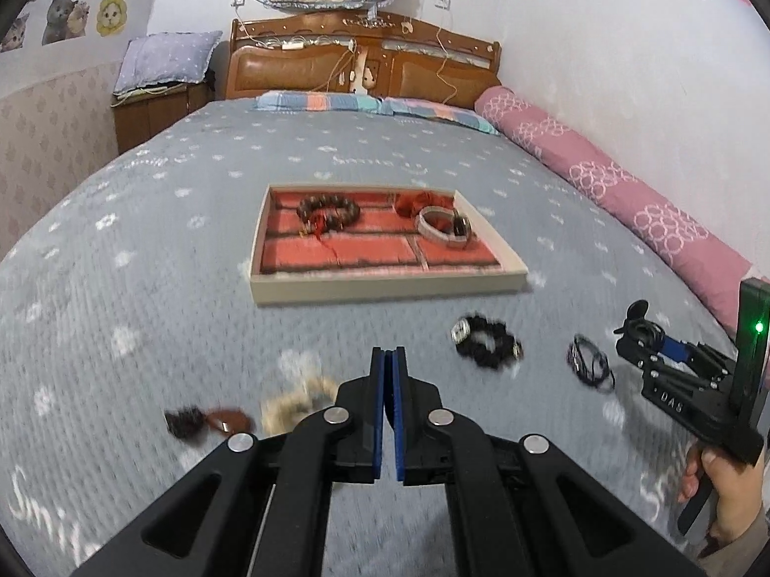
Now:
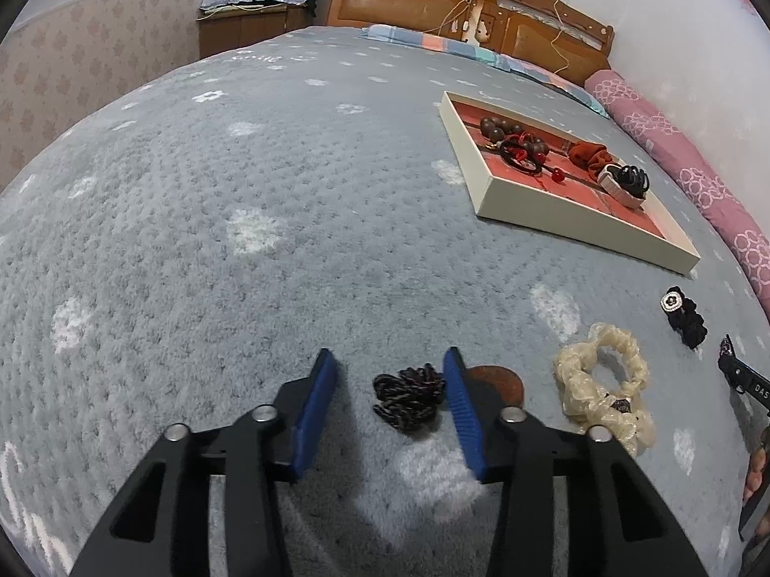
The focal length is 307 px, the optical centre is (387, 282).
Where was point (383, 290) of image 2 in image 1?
[181, 368]
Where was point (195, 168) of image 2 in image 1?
[94, 297]
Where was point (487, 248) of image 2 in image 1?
[255, 329]
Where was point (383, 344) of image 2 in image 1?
[177, 400]
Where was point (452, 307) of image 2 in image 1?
[218, 373]
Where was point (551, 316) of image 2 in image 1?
[291, 371]
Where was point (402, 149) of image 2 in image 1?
[220, 256]
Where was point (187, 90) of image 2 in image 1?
[92, 211]
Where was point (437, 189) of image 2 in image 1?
[234, 288]
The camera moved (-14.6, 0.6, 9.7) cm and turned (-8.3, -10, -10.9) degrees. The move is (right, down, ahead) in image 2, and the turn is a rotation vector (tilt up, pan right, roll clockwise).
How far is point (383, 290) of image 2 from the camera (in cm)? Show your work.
Same point in image 1: (181, 368)
Lens distortion: too large to triangulate
Depth by eye ≈ 15.4 cm
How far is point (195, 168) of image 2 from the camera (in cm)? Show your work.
Same point in image 1: (94, 297)
Lens distortion: too large to triangulate
Depth by eye ≈ 18.9 cm
